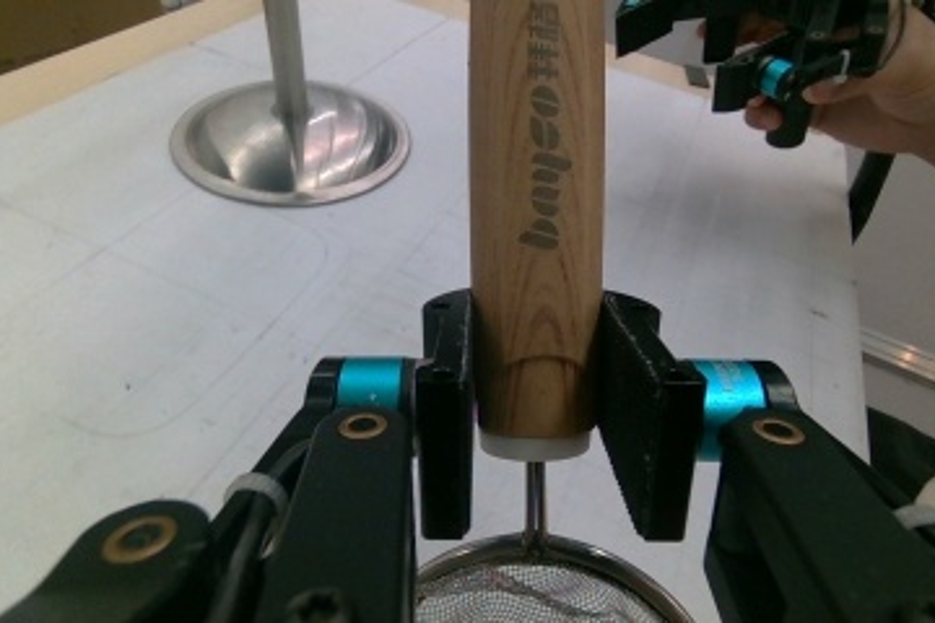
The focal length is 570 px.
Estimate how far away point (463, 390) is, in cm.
7.2
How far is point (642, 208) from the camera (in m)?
0.372
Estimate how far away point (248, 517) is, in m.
0.062
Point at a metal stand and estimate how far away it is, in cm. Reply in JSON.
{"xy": [286, 141], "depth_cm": 35.5}
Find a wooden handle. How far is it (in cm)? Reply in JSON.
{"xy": [536, 37], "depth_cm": 8.5}
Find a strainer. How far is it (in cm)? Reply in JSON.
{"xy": [531, 577], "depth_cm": 8.7}
